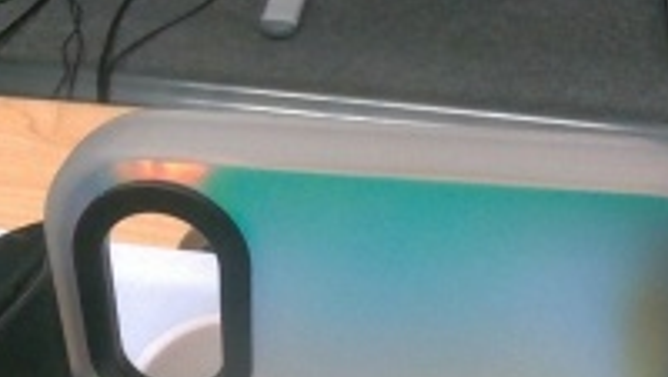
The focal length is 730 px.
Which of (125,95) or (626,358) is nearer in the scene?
(626,358)

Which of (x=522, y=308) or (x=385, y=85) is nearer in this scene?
(x=522, y=308)

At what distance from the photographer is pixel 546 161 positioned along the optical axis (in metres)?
0.068

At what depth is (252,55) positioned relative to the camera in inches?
54.05

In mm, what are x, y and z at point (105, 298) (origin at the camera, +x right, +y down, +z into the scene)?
(-23, 11, 73)

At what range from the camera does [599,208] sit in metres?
0.068

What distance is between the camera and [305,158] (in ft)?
0.219

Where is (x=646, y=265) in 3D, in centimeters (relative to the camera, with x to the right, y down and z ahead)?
(3.0, 0.7, 7.1)

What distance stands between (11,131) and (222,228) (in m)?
0.325

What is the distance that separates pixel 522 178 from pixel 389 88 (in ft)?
4.144

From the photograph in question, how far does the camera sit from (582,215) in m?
0.068

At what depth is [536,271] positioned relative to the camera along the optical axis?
0.071 metres

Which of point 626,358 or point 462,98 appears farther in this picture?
point 462,98

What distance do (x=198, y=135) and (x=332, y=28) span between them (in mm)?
1387

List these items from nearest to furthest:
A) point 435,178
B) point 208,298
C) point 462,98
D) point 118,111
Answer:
point 435,178 < point 208,298 < point 118,111 < point 462,98

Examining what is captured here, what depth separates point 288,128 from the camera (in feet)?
0.223

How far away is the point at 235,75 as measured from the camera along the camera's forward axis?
1339 millimetres

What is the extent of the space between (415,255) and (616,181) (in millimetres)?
19

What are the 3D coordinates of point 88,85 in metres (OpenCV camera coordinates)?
(-0.454, -0.191, 1.326)

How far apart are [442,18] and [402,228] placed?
4.673 feet

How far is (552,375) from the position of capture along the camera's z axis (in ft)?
0.250

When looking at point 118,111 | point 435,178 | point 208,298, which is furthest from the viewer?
point 118,111
